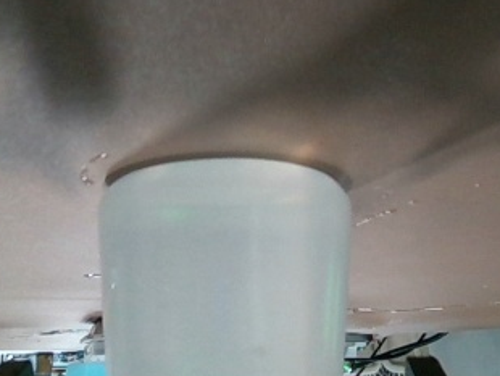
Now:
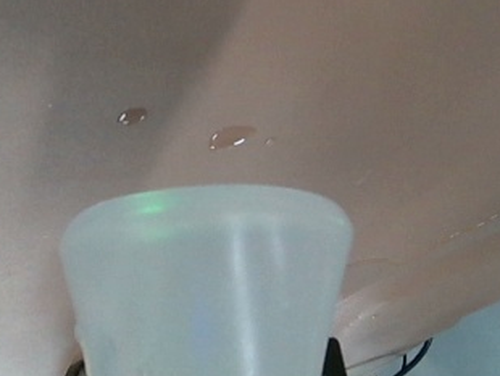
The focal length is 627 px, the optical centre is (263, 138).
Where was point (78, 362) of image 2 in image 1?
[97, 317]
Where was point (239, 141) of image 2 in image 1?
hidden
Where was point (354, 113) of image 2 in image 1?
hidden
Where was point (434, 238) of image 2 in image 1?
[424, 305]
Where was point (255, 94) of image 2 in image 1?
hidden
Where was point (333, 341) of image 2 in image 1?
on the gripper
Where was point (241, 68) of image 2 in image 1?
hidden
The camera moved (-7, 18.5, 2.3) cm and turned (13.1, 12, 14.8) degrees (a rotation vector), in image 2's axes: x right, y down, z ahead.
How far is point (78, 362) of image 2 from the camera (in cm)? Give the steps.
Same point in image 1: (97, 317)
Lens distortion: small
Corrected for the turn = (97, 317) rotated by (-13.1, -12, -14.8) degrees = (3, 572)
Shift in y = 572 − 362 = 210 px
Pixels from centre = 572 − 138 = 434 px
Depth = (focal length × move down − pixels from centre × move ahead) / shift = (627 × 18.5 − 434 × 2.3) / 210 = (11599.5 − 998.2) / 210 = 10601.3 / 210 = 50.5 cm
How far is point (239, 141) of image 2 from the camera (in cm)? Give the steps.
Same point in image 1: hidden, so can't triangulate
Depth by eye ≈ 31.4 cm
